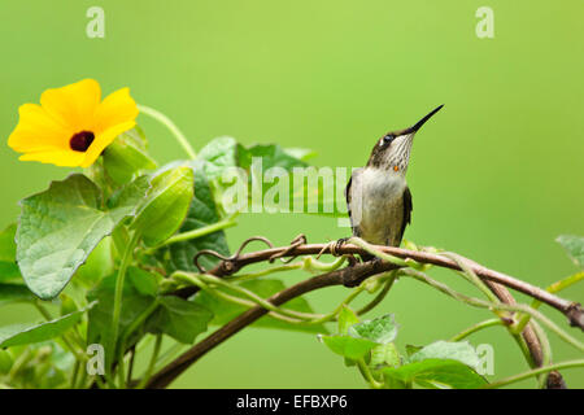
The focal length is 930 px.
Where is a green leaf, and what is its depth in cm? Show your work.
Position in the image: (62, 232)
Opposite edges: (26, 283), (95, 186)
Span in the image = √((95 - 26)² + (283 - 186)²) = 119 px
Actual span ≈ 4.1 cm
Depth = focal length · actual span / span in the image = 930 · 4.1 / 119 = 32.0 cm
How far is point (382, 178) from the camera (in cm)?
37.8
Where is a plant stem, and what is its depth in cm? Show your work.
Position in the image: (121, 293)
Opposite edges: (108, 370), (134, 232)
Span in the image = √((134 - 108)² + (370 - 232)²) = 140 px
Actual span ≈ 5.1 cm
Depth = focal length · actual span / span in the image = 930 · 5.1 / 140 = 33.9 cm
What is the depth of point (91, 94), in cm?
33.2
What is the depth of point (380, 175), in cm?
37.9
